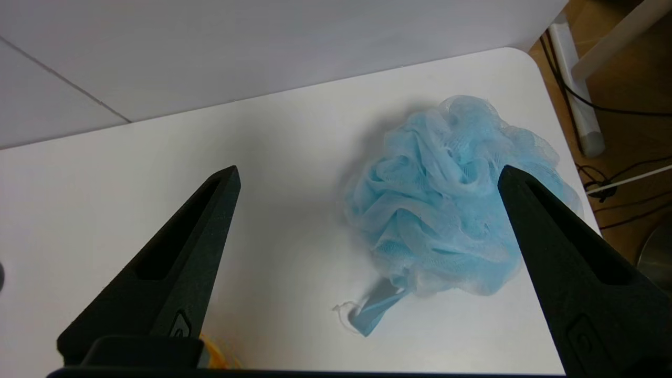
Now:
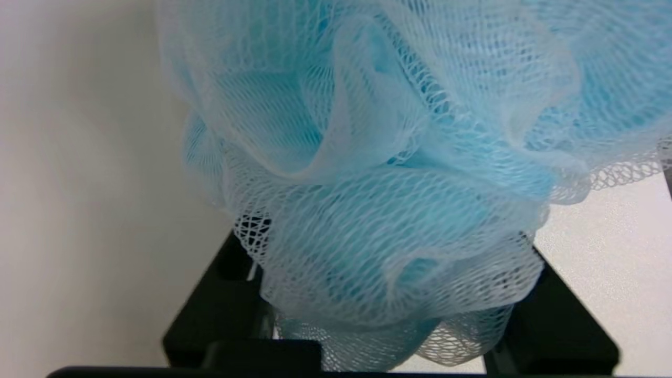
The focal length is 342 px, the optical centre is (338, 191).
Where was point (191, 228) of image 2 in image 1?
[341, 234]
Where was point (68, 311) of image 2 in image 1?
[267, 264]
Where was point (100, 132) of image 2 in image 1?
[311, 179]
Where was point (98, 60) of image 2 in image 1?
[319, 148]
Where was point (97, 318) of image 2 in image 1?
[280, 272]
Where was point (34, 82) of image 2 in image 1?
[289, 153]
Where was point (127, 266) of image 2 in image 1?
[304, 247]
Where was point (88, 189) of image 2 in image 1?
[297, 204]
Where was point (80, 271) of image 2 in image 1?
[280, 244]
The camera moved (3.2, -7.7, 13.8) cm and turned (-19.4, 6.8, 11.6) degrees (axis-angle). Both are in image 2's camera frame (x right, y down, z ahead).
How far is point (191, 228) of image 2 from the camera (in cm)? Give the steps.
In image 1: (341, 234)
Lens distortion: small
Corrected for the turn = (341, 234) rotated by (19.4, -6.8, -11.6) degrees = (297, 120)
Shift in y = 120 - 228 = -108 px
Pixels from centre = 120 - 191 = -71 px
Depth = (focal length · move down - pixels from centre · move ahead) / shift = (342 · (-7.7) - (-71) · 13.8) / (-108) = (-2633.4 - (-979.8)) / (-108) = -1653.6 / (-108) = 15.3 cm
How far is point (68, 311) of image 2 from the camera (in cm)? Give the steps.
In image 1: (267, 264)
Lens distortion: small
Corrected for the turn = (267, 264) rotated by (19.4, -6.8, -11.6) degrees = (230, 165)
Shift in x = 230 - 68 = 162 px
Pixels from centre = 230 - 338 = -108 px
Depth = (focal length · move right - pixels from centre · move ahead) / shift = (342 · 3.2 - (-108) · 13.8) / 162 = (1094.4 - (-1490.4)) / 162 = 2584.8 / 162 = 16.0 cm
